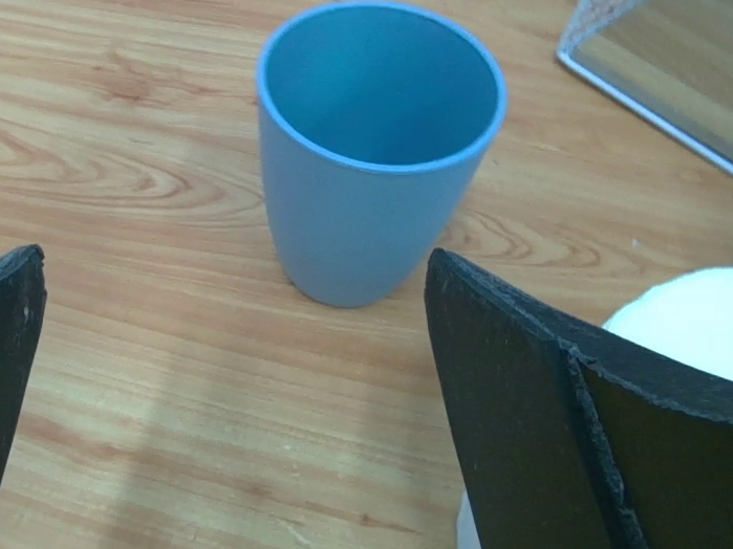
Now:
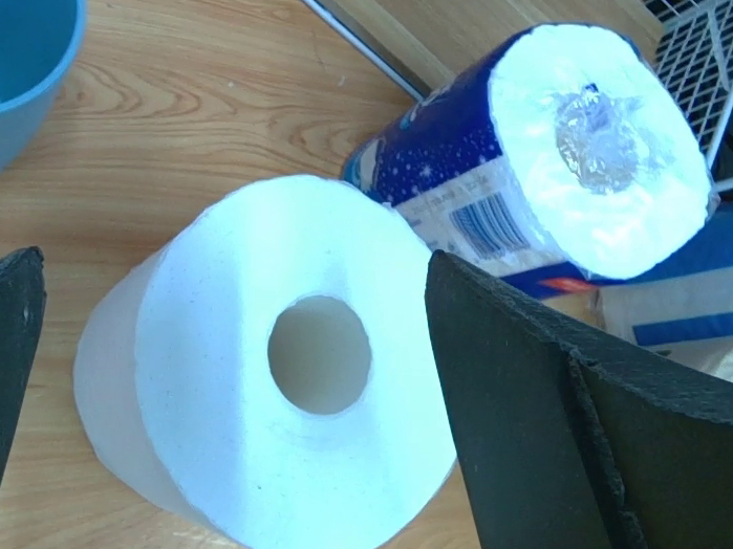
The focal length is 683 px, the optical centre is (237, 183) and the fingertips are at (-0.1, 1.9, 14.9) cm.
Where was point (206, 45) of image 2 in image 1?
[603, 202]
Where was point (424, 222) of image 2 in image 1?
out of view
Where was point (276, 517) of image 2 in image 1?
out of view
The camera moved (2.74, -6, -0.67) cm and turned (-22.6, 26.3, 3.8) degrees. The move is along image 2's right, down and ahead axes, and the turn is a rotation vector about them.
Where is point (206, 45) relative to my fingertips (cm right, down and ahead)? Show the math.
In image 1: (603, 202)
Lens distortion: small
Corrected for the turn = (603, 202) rotated by (22.6, -26.3, -3.8) degrees = (260, -82)
Parallax in y = -82 - 45 = -127 px
Pixels from centre = -82 - 183 = -265 px
Depth = (focal length × move down - pixels from centre × move ahead) / parallax = (683 × (-6) - (-265) × (-0.67)) / (-127) = (-4098 - 177.55) / (-127) = -4275.55 / (-127) = 33.7 cm
Right of the camera = (x - centre x) × depth / focal length = (206 - 237) × 33.7 / 683 = -1.5 cm
Down from the camera = (y - centre y) × depth / focal length = (45 - 183) × 33.7 / 683 = -6.8 cm
Offset = (right, down, depth) - fingertips = (-1.5, -6.8, 33.7) - (-0.1, 1.9, 14.9) = (-1.4, -8.7, 18.8) cm
Would closing now pinch that exact spot? no
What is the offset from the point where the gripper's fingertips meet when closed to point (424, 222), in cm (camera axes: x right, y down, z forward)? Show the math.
In image 1: out of view, so can't triangulate
Depth ≈ 28.0 cm
Right of the camera = (x - centre x) × depth / focal length = (424 - 237) × 28.0 / 683 = 7.7 cm
Down from the camera = (y - centre y) × depth / focal length = (222 - 183) × 28.0 / 683 = 1.6 cm
Offset = (right, down, depth) - fingertips = (7.7, 1.6, 28.0) - (-0.1, 1.9, 14.9) = (7.8, -0.3, 13.1) cm
Would closing now pinch that exact spot? no
